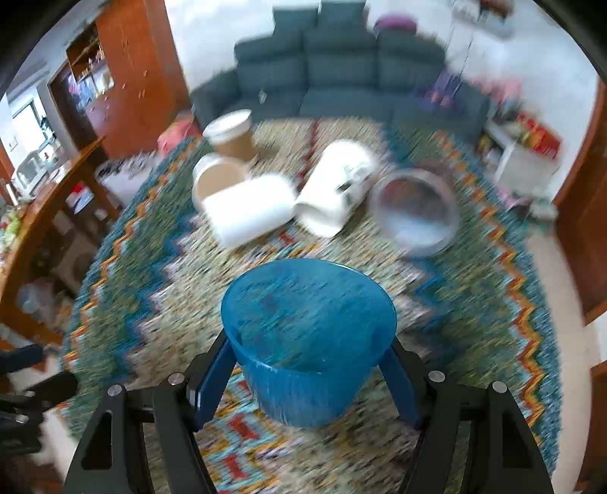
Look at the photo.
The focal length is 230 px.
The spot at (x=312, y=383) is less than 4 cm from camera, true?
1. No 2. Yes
1
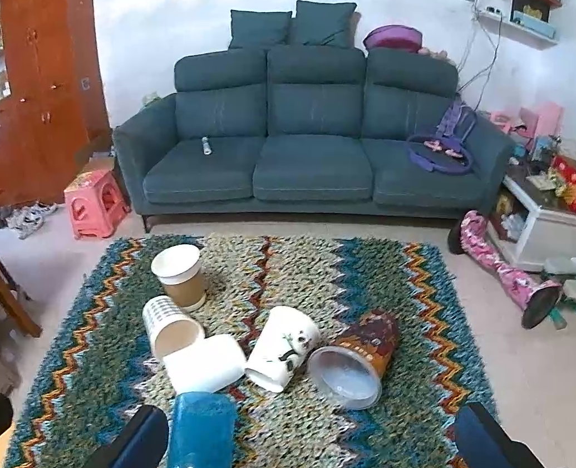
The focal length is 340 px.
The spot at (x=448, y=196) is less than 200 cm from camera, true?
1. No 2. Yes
2
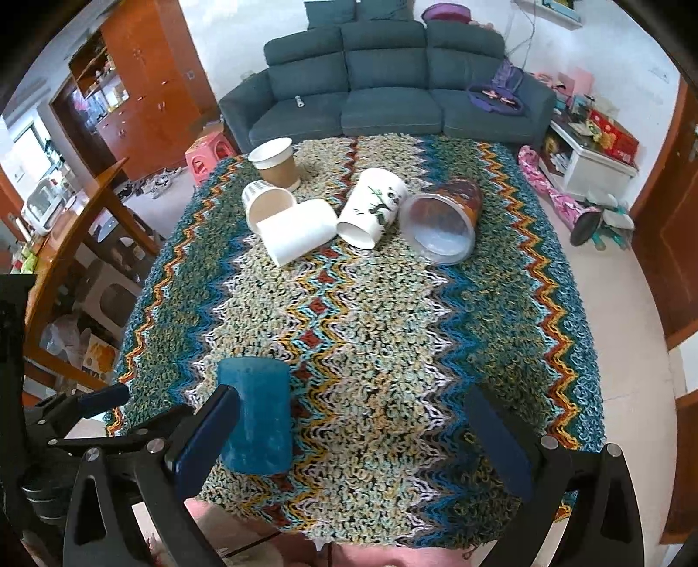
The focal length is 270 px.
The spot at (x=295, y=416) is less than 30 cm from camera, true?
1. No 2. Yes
2
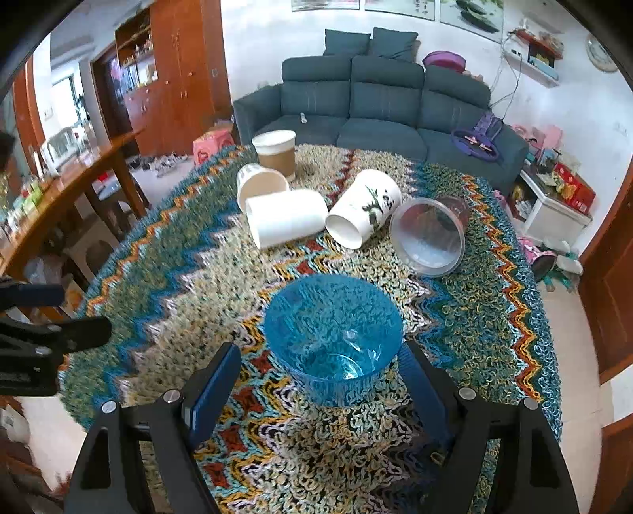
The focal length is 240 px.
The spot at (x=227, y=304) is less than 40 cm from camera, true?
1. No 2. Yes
2
